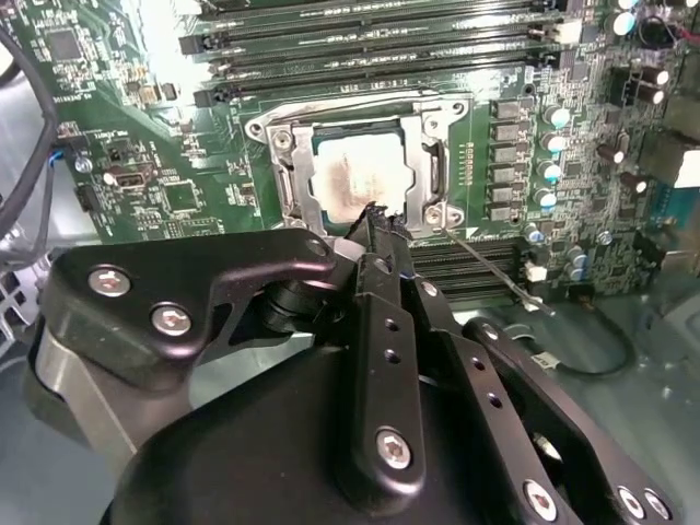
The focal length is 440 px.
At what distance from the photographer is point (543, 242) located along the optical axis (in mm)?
235

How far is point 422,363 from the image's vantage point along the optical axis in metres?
0.10

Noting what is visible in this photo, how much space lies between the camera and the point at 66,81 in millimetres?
191

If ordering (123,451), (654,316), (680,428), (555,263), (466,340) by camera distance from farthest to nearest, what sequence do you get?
(555,263) > (654,316) > (680,428) > (466,340) > (123,451)

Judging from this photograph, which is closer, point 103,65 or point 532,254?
point 103,65

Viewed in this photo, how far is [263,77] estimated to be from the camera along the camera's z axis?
0.621 feet

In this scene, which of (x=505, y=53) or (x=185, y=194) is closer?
(x=505, y=53)

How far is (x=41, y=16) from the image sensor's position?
0.18 meters

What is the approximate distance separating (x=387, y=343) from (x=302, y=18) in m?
0.15

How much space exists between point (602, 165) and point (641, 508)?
0.18 meters

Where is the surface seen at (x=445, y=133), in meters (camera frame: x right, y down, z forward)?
(0.045, -0.059, 0.201)

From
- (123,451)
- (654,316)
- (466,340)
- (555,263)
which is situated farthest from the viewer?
(555,263)

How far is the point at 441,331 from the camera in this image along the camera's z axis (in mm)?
103

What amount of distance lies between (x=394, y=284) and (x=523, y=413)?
0.145 ft

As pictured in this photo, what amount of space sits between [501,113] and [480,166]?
0.03 meters

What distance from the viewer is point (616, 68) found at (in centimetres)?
18.9

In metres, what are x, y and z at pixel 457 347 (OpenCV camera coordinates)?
(0.024, 0.019, 0.097)

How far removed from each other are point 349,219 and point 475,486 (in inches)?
6.31

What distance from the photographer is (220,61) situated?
18.3cm

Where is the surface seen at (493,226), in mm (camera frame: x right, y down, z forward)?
(78, -18, 230)

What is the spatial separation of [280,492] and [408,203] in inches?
6.80

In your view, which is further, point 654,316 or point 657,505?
point 654,316

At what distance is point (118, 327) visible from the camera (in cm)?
6.3
